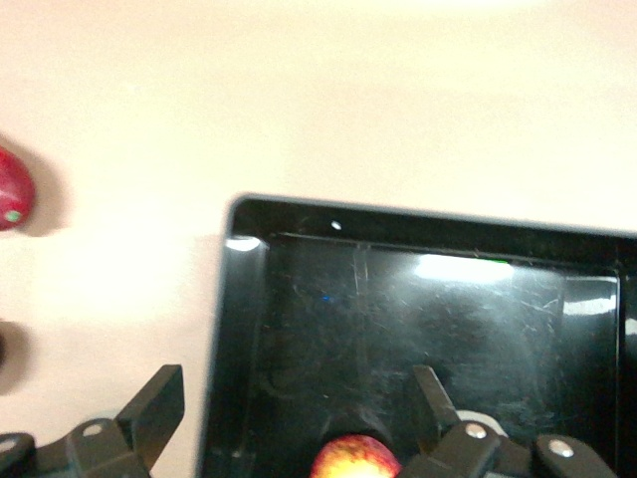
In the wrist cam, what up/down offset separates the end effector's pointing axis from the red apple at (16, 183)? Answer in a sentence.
Moving 4 inches up aligns it.
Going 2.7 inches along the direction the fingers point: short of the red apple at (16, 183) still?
yes
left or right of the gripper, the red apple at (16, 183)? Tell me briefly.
Left for the red apple at (16, 183).
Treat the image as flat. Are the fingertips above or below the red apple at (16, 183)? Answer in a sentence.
In the image, the fingertips are below the red apple at (16, 183).
